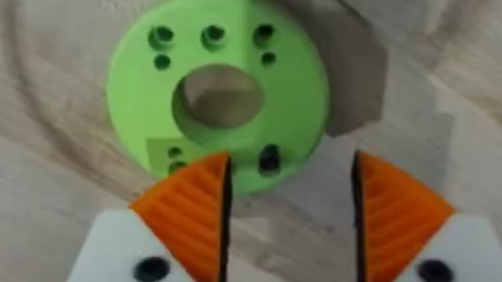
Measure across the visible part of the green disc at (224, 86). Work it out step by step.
True span: about 8.4 cm
Endpoints: (111, 63), (326, 108)
Span in pixels = sqrt((326 - 111)^2 + (108 - 63)^2) = 220 px
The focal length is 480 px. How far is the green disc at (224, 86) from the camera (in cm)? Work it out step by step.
Depth = focal length * true span / span in pixels = 480 * 8.4 / 220 = 18.3 cm
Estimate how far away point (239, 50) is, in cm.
17.9
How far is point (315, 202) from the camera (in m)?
0.242
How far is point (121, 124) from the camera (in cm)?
19.4
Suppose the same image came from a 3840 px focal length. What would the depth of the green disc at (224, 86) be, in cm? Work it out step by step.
Depth = focal length * true span / span in pixels = 3840 * 8.4 / 220 = 146.6 cm
